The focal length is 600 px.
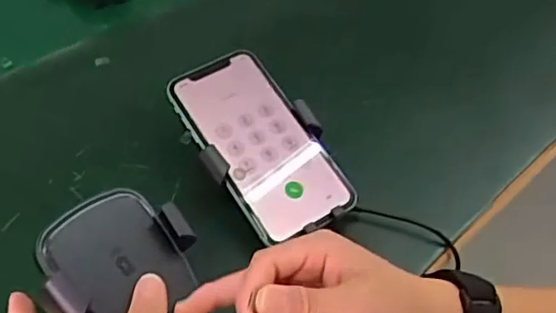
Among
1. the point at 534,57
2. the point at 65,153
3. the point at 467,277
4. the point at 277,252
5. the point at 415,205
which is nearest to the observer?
the point at 277,252

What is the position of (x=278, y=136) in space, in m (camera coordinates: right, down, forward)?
(0.000, -0.014, 0.425)

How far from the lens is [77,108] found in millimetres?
475

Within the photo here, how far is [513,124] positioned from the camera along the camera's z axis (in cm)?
97.8

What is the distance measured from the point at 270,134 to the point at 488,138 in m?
0.657

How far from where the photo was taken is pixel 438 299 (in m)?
0.354

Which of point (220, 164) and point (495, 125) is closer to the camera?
point (220, 164)

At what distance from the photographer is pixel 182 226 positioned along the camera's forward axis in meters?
0.341

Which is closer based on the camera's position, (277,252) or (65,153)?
(277,252)

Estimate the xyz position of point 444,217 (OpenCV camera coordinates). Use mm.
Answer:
(284, 104, 1032)

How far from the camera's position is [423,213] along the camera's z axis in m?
1.025

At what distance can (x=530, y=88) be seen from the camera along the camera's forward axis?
935mm

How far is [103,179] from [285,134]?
0.449ft

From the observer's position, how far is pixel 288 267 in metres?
0.326

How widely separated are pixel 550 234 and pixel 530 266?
0.274 feet

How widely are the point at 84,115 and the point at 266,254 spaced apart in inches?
8.97

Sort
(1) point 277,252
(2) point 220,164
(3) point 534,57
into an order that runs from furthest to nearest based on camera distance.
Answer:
(3) point 534,57 > (2) point 220,164 > (1) point 277,252

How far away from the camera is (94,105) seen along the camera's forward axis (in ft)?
1.585

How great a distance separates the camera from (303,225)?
1.306ft

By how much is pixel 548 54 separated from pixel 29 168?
75.8 centimetres

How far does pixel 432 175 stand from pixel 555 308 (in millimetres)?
616

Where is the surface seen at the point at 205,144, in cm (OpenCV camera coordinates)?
(-5.0, -0.8, 41.1)

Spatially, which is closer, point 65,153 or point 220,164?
point 220,164
